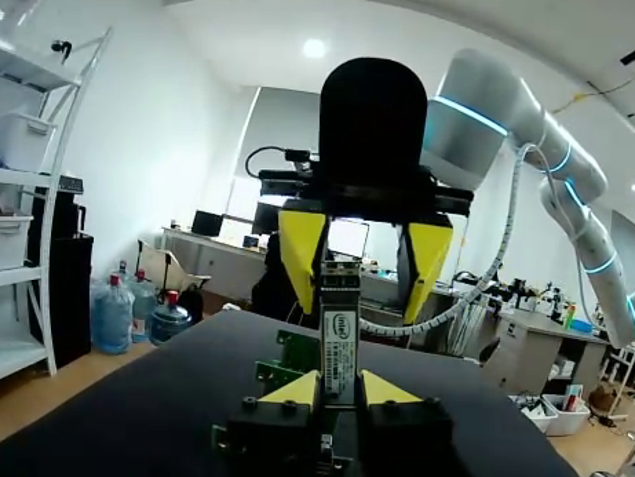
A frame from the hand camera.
**Question:** what is distance of the optical module at (339, 327) to the camera
**Answer:** 0.10 metres

**Question:** Estimate the distance between the camera and the point at (522, 473).
**Answer:** 0.21 metres

**Question:** Give the depth of the point at (188, 137) relative to the camera.
**Answer:** 2.65 metres

**Question:** Distance of the point at (478, 353) from the lens?
**Answer:** 1.97 metres

**Question:** Please identify which of the point at (434, 244) and the point at (289, 48) is nearest the camera.
**Answer:** the point at (434, 244)

**Question:** Which one is more in the foreground, the point at (152, 228) or the point at (529, 70)?
**Answer:** the point at (529, 70)

